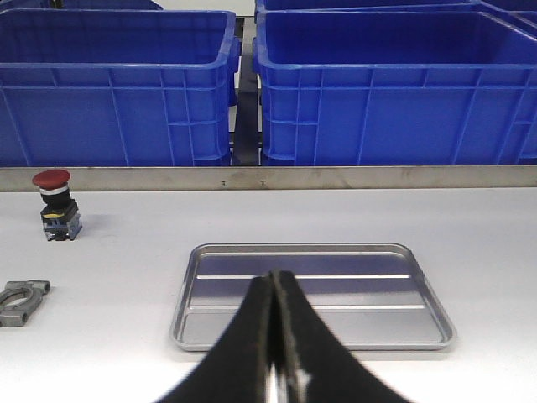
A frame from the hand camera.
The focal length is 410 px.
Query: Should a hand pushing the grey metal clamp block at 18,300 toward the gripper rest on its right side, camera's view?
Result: no
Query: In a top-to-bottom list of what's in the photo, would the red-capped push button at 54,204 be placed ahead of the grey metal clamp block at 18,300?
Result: yes
